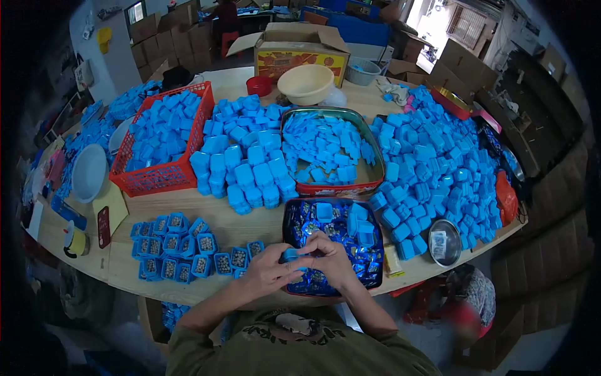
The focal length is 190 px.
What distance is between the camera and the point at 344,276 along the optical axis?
12.53 inches

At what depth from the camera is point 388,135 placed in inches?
26.07

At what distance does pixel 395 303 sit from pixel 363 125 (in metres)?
1.220

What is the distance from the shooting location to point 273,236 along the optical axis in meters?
0.523

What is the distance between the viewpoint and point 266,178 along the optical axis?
0.451 meters

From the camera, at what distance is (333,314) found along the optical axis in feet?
1.512

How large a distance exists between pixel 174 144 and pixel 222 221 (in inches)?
15.14

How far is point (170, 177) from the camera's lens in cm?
49.7

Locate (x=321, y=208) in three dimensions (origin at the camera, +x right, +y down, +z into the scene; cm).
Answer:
(3.8, 4.1, 52.8)

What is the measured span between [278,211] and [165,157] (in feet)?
1.604

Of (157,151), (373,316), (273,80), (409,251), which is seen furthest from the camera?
(273,80)

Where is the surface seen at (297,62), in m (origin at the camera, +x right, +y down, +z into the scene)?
(-0.047, -0.615, 0.750)

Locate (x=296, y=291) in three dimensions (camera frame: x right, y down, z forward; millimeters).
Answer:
(-28, 247, 441)

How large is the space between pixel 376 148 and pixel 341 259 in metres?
0.456

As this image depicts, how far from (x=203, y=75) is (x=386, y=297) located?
6.060 feet

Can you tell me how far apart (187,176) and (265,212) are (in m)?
0.279

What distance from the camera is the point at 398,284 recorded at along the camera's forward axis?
473 millimetres

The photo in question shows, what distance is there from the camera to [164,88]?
749 millimetres

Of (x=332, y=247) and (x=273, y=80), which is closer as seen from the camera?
(x=332, y=247)

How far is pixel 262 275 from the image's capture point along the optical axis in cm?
29.4

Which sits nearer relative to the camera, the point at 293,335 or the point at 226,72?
the point at 293,335

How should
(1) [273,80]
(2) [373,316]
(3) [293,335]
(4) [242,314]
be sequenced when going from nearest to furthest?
(3) [293,335] → (2) [373,316] → (4) [242,314] → (1) [273,80]

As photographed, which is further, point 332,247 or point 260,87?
point 260,87
